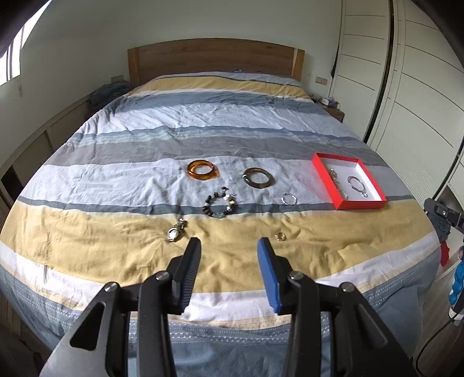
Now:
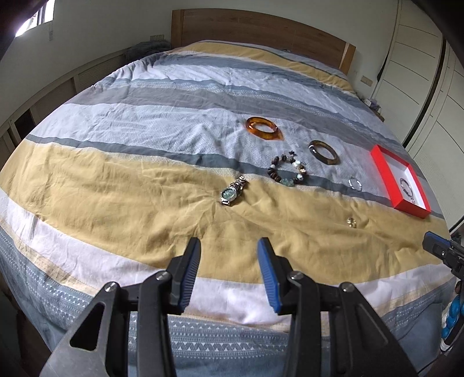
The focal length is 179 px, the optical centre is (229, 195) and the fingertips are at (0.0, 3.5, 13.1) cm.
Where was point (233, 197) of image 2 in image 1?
[176, 235]
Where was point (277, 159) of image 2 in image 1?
[210, 197]
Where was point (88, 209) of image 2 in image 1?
[82, 257]
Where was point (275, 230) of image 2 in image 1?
[207, 255]
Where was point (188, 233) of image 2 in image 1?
[148, 264]
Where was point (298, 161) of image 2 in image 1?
[228, 194]
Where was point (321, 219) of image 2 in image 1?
[246, 240]
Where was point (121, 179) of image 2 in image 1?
[101, 233]
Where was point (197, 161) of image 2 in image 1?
[150, 211]
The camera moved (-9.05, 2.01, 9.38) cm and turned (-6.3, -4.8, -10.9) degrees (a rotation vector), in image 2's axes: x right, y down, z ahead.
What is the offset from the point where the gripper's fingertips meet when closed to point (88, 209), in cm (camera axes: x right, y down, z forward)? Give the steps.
Same point in image 1: (82, 257)
Lens distortion: too large to triangulate
Depth: about 20.0 cm
Right of the camera: about -20.8 cm
Down from the camera: about 2.1 cm
From the fingertips = (right, down, depth) - fingertips = (-20.8, 2.1, 20.0) - (0.0, 3.5, 13.1) = (-20.8, -1.4, 6.9) cm
Between the fingers? no
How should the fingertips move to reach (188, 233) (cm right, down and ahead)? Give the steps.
Same point in image 1: (148, 264)
Lens distortion: too large to triangulate
Depth: about 20.7 cm
Right of the camera: about -4.9 cm
Down from the camera: about 4.5 cm
From the fingertips = (right, down, depth) - fingertips = (-4.9, 4.5, 20.7) - (0.0, 3.5, 13.1) = (-4.9, 1.0, 7.6) cm
Between the fingers? no
